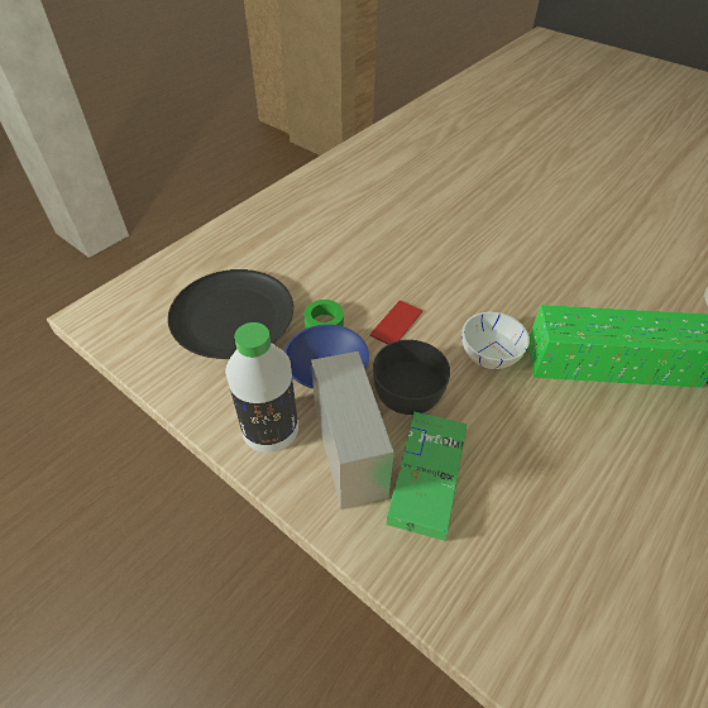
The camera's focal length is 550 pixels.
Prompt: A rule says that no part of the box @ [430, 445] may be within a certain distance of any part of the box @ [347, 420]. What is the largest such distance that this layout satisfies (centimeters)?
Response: 0.4

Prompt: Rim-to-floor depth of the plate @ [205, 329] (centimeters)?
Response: 1.3

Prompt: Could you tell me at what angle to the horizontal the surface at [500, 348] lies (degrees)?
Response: 0

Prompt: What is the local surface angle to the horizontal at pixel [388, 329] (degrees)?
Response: 0

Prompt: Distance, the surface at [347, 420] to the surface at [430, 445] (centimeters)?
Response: 10.9

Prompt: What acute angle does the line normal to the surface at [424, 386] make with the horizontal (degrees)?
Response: 90

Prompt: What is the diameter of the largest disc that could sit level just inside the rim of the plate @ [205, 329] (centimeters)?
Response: 15.3

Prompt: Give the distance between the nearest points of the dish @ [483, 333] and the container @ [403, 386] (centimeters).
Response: 3.5

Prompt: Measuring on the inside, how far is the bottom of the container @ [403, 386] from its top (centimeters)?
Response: 3.3

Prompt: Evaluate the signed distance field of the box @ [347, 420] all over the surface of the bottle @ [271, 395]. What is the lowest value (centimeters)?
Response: 2.1

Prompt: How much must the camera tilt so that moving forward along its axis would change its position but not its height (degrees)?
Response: 49

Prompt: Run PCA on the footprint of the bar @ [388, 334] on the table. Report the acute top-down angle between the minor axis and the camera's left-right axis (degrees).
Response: 33

